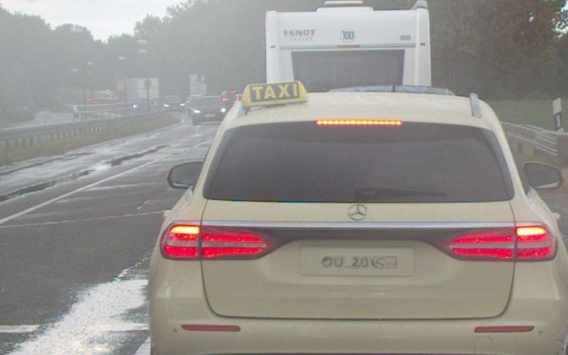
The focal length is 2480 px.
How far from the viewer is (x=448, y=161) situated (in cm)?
995

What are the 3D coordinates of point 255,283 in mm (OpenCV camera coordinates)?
(-114, 423, 9982)

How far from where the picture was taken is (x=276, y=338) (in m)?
9.90

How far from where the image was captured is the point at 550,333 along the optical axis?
390 inches

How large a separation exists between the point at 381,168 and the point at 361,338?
27.1 inches

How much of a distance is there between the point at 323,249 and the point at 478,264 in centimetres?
63

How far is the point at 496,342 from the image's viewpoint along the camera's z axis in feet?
32.4

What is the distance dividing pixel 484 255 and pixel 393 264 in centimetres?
37

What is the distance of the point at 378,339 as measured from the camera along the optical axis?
388 inches

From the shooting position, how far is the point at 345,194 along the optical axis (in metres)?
9.94

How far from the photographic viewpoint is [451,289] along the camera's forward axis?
991 cm

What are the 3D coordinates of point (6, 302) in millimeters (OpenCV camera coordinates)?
(-1966, 876, 17619)

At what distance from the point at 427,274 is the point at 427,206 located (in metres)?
0.27

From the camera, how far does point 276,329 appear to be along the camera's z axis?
32.5 feet

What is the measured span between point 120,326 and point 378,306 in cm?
103

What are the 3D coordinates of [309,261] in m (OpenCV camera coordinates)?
(0.10, 0.33, 9.79)

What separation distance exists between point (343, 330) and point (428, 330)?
0.34 m

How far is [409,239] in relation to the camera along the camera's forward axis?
998 centimetres
